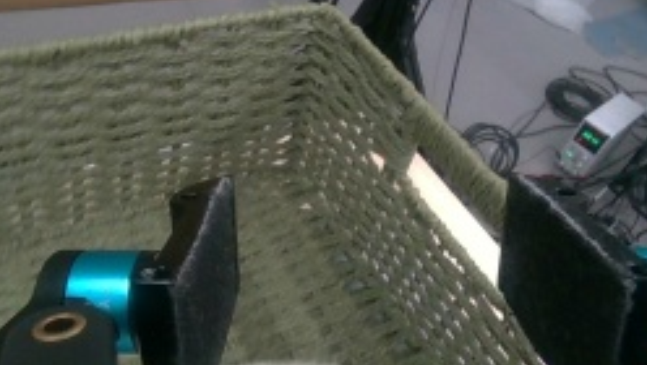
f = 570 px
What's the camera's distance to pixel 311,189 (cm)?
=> Depth: 35 centimeters.
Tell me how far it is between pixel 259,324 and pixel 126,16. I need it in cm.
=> Looks like 149 centimeters.
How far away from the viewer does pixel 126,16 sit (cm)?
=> It's 158 centimeters away.
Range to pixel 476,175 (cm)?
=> Roughly 23 centimeters from the viewpoint.
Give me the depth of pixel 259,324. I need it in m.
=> It's about 0.29 meters away.
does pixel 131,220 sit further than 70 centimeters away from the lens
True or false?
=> false
